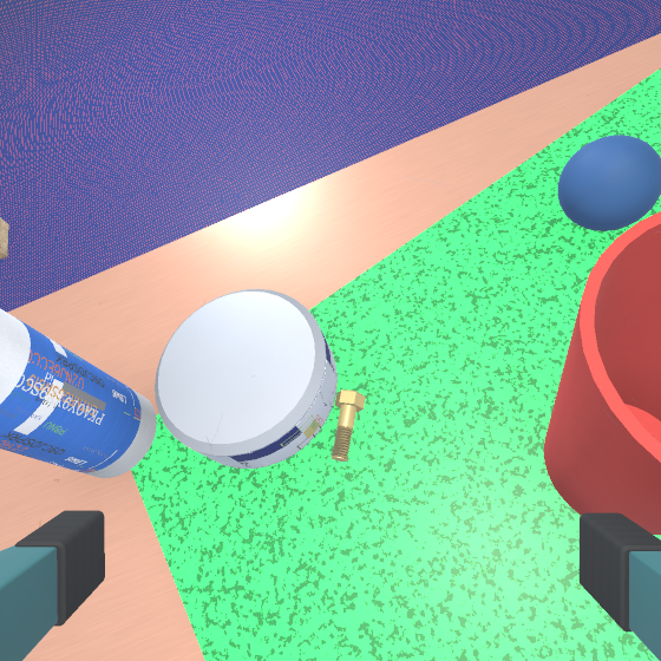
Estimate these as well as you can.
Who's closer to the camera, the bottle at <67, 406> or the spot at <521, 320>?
the bottle at <67, 406>

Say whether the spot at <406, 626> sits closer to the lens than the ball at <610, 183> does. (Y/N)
Y

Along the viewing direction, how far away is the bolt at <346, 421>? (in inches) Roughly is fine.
about 8 inches

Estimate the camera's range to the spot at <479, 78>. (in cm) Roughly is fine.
about 147 centimeters

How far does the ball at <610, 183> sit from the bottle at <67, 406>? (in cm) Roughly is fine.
about 26 centimeters

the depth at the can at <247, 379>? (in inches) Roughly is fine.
about 8 inches

